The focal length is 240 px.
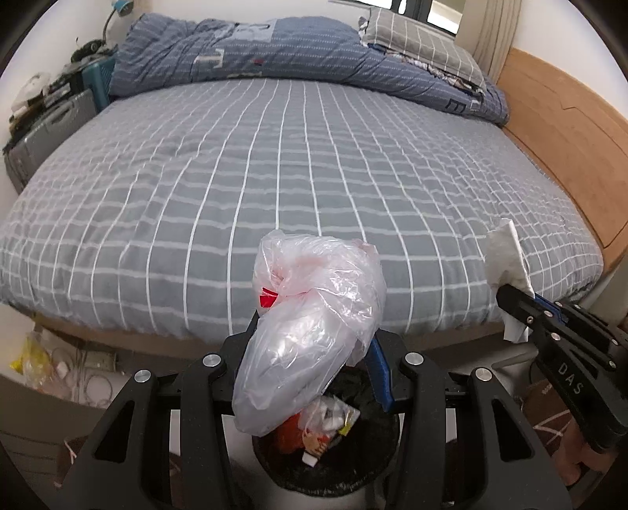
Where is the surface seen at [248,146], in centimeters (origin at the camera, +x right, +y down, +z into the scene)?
(-11.1, -19.1, 37.7)

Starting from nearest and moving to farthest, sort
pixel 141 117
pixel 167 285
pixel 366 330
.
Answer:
pixel 366 330 < pixel 167 285 < pixel 141 117

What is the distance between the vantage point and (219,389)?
0.064m

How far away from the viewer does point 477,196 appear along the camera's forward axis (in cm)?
39.8

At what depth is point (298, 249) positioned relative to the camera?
92 millimetres

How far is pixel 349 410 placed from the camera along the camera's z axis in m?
0.501

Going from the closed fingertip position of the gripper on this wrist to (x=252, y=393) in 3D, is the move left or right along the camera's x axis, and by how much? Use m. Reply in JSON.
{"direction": "left", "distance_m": 0.017}

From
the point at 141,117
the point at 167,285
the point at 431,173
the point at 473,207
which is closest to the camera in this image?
the point at 167,285

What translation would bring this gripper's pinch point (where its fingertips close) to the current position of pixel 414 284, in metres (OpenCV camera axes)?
(0.115, -0.005, 0.122)

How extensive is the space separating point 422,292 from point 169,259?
0.279m

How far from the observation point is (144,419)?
42 mm

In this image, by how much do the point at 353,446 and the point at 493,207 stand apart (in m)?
0.617

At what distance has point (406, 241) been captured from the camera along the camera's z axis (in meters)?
0.275

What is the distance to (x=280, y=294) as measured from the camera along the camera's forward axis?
0.083 m

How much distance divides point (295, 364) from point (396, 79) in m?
1.085

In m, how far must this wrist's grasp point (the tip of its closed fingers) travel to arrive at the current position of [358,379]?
0.380

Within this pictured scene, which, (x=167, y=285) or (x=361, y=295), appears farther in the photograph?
(x=167, y=285)

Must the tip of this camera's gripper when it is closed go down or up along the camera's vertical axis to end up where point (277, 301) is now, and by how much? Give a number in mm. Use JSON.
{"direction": "up", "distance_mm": 20}

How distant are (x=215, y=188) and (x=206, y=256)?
0.116 meters

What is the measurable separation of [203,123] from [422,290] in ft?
1.751

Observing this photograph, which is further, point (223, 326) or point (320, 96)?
point (320, 96)

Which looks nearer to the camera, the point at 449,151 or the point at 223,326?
the point at 223,326

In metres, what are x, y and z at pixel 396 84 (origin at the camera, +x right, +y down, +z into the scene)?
(0.348, -0.716, 0.771)

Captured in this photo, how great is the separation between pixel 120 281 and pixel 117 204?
13.4 cm

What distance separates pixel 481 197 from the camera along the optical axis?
15.73 inches

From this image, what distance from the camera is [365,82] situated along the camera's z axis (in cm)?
78.5

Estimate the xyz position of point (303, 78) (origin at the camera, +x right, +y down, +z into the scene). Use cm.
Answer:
(-3.7, -72.6, 78.2)
